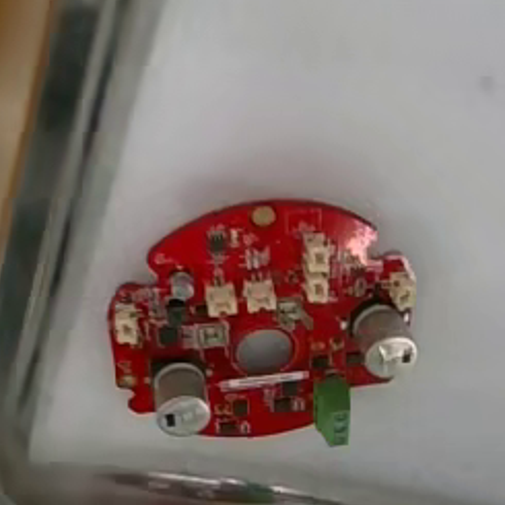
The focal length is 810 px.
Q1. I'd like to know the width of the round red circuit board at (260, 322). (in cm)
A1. About 8.8 centimeters, judging by the image.

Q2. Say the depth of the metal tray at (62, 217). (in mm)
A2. Somewhere near 225 millimeters.

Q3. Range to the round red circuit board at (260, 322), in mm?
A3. Looks like 241 millimeters.

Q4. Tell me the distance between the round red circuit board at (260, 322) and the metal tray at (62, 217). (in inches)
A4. roughly 2.6 inches

